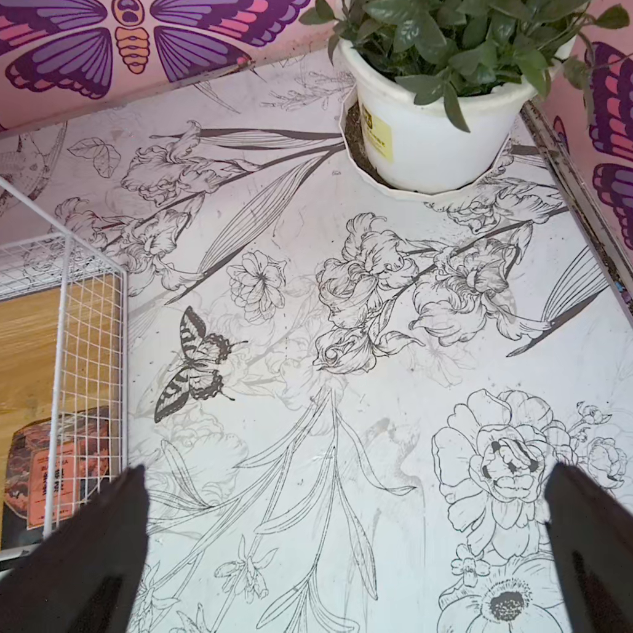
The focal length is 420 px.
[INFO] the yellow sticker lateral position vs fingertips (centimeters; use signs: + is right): 2.1
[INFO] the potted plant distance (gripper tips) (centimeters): 22.3
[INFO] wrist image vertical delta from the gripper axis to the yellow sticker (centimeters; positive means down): -2.1
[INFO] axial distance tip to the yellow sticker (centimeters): 28.7
